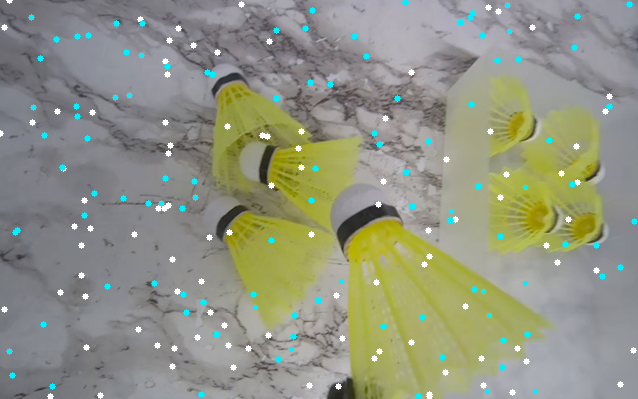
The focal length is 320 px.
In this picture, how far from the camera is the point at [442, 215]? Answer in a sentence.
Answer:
Measured from the camera, the point at [442, 215] is 25.7 centimetres away.
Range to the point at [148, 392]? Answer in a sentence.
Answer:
The z-distance from the camera to the point at [148, 392] is 18.8 centimetres.
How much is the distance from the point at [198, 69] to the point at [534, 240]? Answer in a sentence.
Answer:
A string stretched from the point at [198, 69] to the point at [534, 240] would measure 28.5 centimetres.
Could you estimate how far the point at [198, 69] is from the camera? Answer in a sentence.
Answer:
Along the camera's viewing axis, the point at [198, 69] is 24.7 centimetres out.
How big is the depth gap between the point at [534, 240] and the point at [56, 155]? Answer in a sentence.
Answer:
With the point at [56, 155] set to zero depth, the point at [534, 240] sits at 3.5 centimetres.
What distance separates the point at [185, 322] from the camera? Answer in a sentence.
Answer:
In this image, the depth of the point at [185, 322] is roughly 20.1 centimetres.
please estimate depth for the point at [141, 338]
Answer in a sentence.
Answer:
The picture puts the point at [141, 338] at a depth of 19.4 centimetres.
